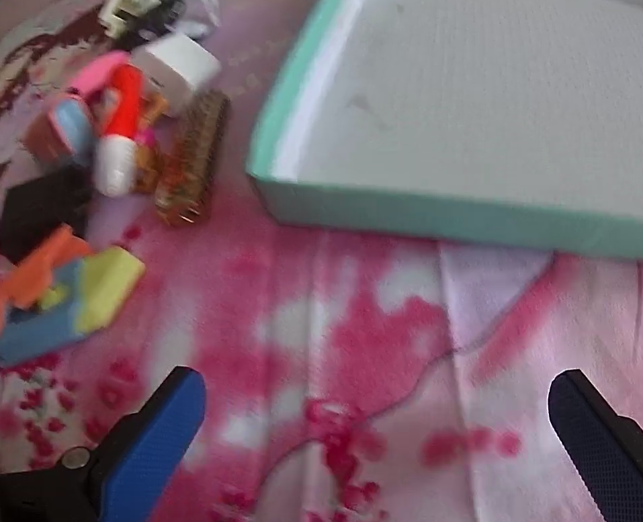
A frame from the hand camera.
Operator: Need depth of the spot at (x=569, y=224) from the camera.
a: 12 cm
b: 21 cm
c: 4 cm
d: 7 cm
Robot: a
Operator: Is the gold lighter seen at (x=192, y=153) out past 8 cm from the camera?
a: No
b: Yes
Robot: b
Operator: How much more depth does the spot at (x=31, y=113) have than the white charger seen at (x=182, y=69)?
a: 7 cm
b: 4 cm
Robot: a
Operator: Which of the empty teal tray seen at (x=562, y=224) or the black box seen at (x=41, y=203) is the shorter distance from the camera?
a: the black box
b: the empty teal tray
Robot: b
